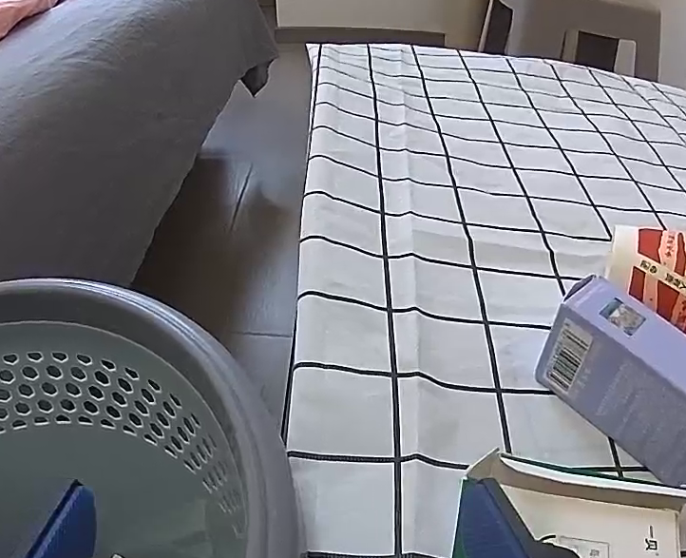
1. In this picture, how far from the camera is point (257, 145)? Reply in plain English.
The z-distance from the camera to point (257, 145) is 1378 millimetres.
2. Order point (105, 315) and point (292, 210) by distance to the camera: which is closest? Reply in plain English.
From the camera's viewpoint, the closer of point (105, 315) and point (292, 210) is point (105, 315).
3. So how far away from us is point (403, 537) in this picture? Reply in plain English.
The depth of point (403, 537) is 175 millimetres.
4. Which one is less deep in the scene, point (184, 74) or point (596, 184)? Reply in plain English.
Between point (184, 74) and point (596, 184), the one that comes first in depth is point (596, 184).
